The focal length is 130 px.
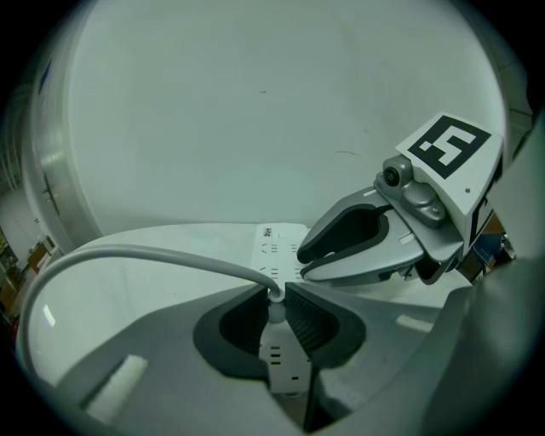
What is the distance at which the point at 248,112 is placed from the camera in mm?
176

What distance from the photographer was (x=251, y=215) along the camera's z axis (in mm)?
280

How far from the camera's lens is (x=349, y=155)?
219 mm

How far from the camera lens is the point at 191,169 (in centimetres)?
21.8

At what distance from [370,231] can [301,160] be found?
0.549ft

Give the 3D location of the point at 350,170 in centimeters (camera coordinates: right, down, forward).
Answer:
(15.8, -9.7, 23.5)

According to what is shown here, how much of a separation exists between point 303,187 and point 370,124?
0.190m

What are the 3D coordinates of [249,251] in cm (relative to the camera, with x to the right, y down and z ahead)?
(-4.4, 6.0, 21.9)

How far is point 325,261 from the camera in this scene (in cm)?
10.5

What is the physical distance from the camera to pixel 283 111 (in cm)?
17.8

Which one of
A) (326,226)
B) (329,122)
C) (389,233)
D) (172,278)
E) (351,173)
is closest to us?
(389,233)

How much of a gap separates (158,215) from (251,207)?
0.808 ft

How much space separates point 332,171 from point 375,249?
0.648 feet

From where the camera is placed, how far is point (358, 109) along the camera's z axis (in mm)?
171

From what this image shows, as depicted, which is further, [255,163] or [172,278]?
[255,163]

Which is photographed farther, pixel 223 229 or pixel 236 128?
pixel 223 229

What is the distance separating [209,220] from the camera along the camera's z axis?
282mm
